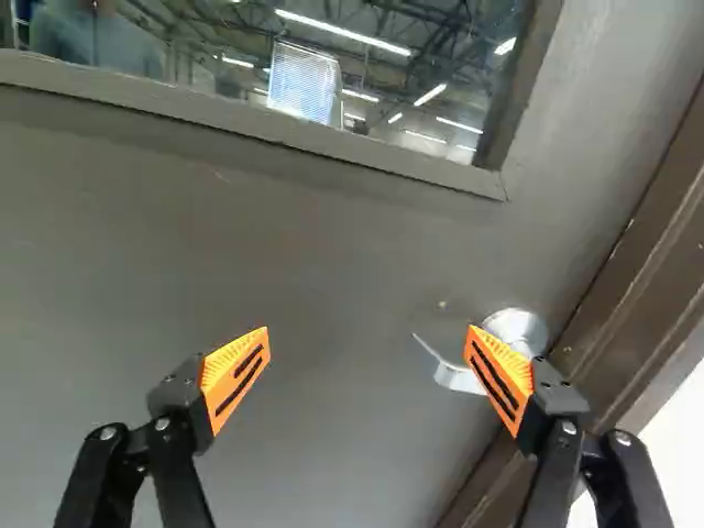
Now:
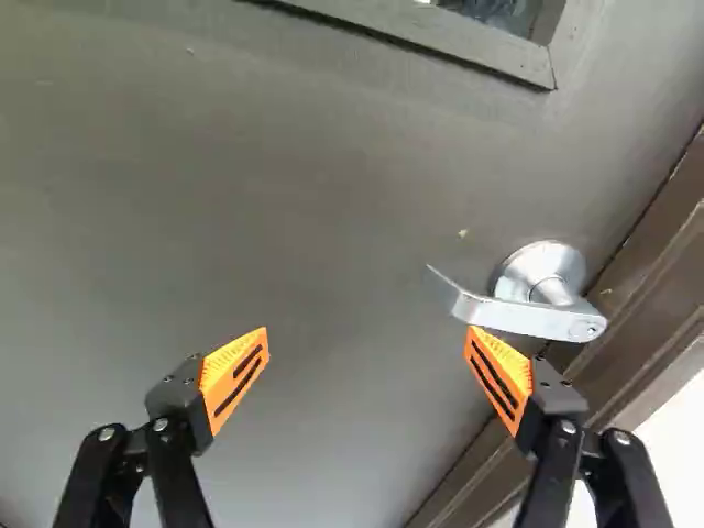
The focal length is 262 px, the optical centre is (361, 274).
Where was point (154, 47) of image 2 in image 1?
[190, 170]
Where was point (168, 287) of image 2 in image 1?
[183, 353]
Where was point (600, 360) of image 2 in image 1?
hidden
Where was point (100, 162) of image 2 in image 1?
[135, 253]
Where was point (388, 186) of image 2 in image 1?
[378, 270]
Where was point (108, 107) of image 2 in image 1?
[147, 212]
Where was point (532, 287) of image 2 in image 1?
hidden
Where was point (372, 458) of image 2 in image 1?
[367, 507]
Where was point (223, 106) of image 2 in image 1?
[245, 213]
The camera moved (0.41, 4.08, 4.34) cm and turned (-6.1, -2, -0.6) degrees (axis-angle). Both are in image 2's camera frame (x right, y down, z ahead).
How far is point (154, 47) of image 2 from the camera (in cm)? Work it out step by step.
Match in image 1: (190, 170)
Lens distortion: too large to triangulate
Estimated depth ~ 17.0 cm
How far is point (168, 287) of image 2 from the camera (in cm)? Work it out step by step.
Match in image 1: (183, 353)
Lens distortion: small
Without the rotation = (183, 353) rotated by (6.1, 2, 0.6) degrees = (200, 320)
Disparity in y = 320 - 287 = 33 px
Pixels from centre = 320 - 274 = 46 px
Depth = (focal length * move down - pixels from centre * move ahead) / disparity = (262 * 4.08 - 46 * 4.34) / 33 = (1068.96 - 199.64) / 33 = 869.32 / 33 = 26.3 cm
